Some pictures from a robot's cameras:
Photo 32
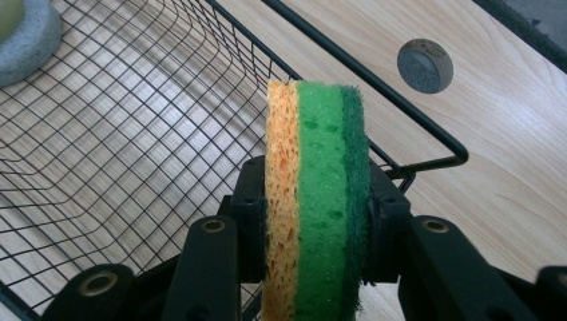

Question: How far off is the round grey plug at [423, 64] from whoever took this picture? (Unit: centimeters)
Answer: 25.2 centimeters

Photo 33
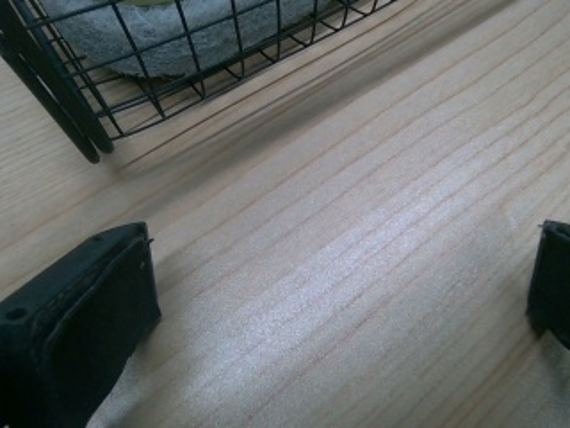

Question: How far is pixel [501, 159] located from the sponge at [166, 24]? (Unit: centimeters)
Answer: 10.4 centimeters

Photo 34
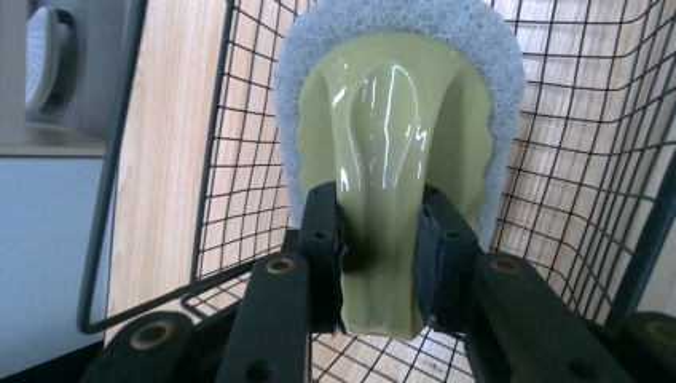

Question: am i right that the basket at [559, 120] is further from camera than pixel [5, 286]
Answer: no

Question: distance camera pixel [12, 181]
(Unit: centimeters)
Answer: 96.0 centimeters

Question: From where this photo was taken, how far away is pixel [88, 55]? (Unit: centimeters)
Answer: 135.9 centimeters

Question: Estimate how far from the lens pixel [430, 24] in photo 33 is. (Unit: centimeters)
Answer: 14.1 centimeters

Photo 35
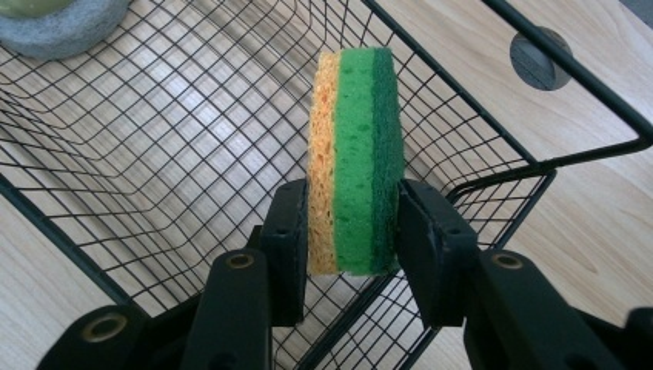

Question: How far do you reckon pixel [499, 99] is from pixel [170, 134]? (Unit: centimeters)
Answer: 21.2 centimeters

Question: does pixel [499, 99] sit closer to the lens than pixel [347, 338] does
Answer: no

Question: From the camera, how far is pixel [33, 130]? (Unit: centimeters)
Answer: 17.4 centimeters

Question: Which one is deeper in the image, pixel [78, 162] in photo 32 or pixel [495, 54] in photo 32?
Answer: pixel [495, 54] in photo 32

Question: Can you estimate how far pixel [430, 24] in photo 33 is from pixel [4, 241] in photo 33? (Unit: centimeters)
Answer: 15.7 centimeters

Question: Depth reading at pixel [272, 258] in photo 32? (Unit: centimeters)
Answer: 7.5 centimeters

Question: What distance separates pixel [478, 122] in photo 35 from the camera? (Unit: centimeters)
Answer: 21.8 centimeters

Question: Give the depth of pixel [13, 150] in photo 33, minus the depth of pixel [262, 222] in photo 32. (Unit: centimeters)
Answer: 4.8 centimeters

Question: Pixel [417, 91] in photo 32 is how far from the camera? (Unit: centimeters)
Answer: 23.3 centimeters

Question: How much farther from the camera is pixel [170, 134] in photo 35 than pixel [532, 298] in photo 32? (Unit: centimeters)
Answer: 13.4 centimeters

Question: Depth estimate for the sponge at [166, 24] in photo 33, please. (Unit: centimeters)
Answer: 10.7 centimeters

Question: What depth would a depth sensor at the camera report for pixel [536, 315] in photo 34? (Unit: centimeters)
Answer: 5.9 centimeters

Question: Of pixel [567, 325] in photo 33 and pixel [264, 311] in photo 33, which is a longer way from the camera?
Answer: pixel [264, 311] in photo 33

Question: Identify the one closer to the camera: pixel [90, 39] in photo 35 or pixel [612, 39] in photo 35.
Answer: pixel [90, 39] in photo 35

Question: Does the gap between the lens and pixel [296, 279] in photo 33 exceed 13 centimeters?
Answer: no

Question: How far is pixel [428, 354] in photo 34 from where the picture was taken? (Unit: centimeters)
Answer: 19.2 centimeters

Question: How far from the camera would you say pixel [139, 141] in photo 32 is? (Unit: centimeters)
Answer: 19.7 centimeters

